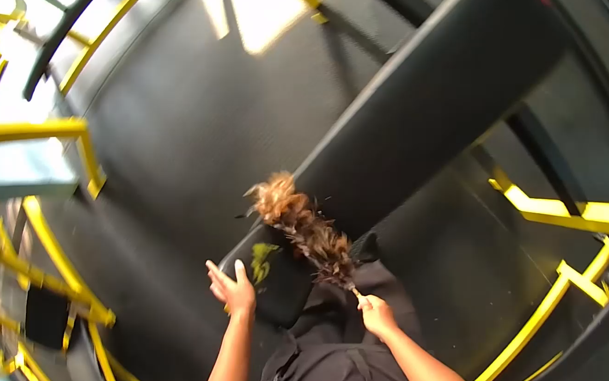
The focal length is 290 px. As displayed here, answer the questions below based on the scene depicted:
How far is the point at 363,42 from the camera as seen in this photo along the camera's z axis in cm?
96.4

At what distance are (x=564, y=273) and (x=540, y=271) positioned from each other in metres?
0.24

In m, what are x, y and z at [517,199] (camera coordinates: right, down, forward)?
(0.835, 0.037, 0.894)

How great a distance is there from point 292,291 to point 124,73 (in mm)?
1307

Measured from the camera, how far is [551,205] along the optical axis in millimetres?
782

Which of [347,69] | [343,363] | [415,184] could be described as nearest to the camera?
[343,363]

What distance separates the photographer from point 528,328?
1150 millimetres

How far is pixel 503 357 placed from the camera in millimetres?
1155

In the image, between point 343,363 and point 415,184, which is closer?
point 343,363

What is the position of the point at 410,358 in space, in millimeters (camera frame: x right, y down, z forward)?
(187, 316, 438)

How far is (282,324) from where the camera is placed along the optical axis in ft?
2.06

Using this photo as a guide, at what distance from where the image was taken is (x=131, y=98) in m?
1.18

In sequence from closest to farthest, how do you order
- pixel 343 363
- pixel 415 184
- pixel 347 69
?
pixel 343 363 → pixel 415 184 → pixel 347 69

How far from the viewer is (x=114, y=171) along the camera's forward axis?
1.25 m

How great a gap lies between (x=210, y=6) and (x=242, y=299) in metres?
1.38

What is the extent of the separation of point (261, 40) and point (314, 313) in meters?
1.28

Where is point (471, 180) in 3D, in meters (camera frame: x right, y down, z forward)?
(0.809, -0.045, 1.222)

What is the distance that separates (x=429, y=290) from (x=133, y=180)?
1.58 meters

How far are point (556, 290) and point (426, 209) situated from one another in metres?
1.08

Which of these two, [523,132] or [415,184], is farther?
[415,184]

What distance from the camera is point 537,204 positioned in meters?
0.82

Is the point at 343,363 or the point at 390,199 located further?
the point at 390,199

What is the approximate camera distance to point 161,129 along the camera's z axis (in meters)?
1.23
